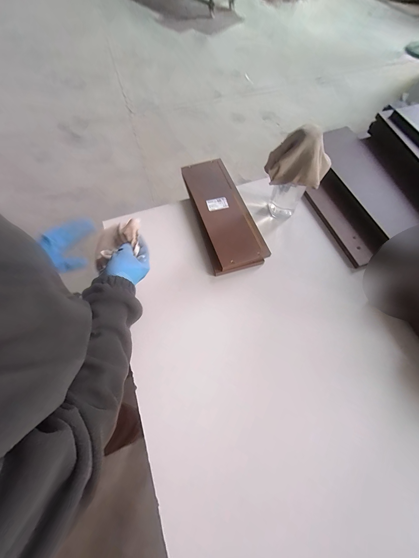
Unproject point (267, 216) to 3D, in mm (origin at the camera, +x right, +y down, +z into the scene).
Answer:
(182, -197, 716)

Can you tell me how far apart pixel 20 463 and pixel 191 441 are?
1.712 ft

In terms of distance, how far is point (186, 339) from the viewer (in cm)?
70.2

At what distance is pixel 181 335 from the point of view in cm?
70.5

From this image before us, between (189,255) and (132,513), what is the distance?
1.352 meters

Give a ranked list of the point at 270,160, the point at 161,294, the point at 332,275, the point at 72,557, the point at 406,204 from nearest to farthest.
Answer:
the point at 270,160, the point at 332,275, the point at 161,294, the point at 406,204, the point at 72,557

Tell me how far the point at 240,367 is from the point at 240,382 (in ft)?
0.137

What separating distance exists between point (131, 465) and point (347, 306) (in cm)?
109.5

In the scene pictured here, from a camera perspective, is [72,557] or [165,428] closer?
[165,428]

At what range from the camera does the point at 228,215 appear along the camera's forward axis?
0.684 meters

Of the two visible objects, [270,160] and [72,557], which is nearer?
[270,160]

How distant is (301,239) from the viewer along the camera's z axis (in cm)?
69.0

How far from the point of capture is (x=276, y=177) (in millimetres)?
563

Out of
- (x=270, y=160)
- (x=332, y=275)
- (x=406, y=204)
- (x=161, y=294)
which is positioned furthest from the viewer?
(x=406, y=204)

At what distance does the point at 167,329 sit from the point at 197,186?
0.463 m

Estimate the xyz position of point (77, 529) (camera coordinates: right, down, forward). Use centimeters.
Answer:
(-60.8, 116.0, 105.3)

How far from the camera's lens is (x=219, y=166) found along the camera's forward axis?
75.4cm

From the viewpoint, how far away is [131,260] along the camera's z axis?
1.344 feet

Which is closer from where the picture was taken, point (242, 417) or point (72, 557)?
point (242, 417)

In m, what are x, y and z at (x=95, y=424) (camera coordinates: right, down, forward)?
(-0.132, 0.170, 0.265)

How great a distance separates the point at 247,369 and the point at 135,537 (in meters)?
1.135

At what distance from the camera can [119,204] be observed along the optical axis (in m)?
2.069

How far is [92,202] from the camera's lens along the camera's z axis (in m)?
2.053
